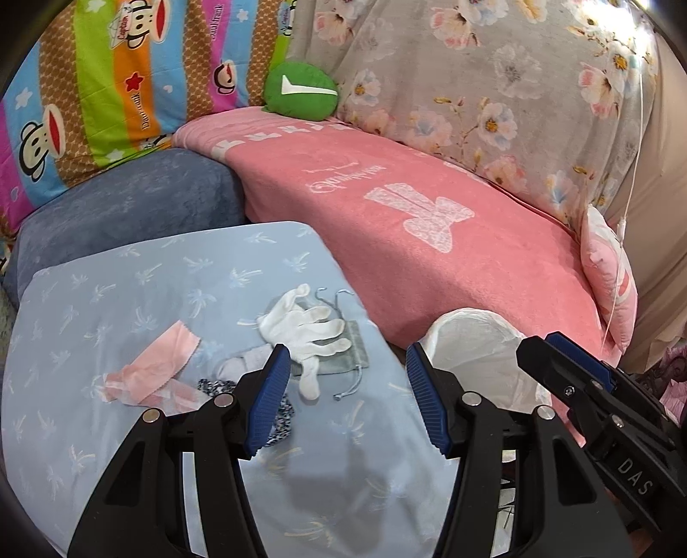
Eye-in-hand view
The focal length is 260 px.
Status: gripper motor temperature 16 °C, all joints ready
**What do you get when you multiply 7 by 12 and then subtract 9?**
75

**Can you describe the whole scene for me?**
A black gripper with blue pads reaches over a table with a pale blue patterned cover, where a white glove and several small cloth items lie. Behind it are seats draped in pink and dark blue-grey covers, with colourful striped and floral fabrics hanging at the back. A bin lined with a white bag stands beside the table.

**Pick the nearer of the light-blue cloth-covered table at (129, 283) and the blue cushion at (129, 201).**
the light-blue cloth-covered table

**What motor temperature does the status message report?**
16 °C

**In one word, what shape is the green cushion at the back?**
Round

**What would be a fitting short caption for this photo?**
Robot gripper over a cloth-covered table

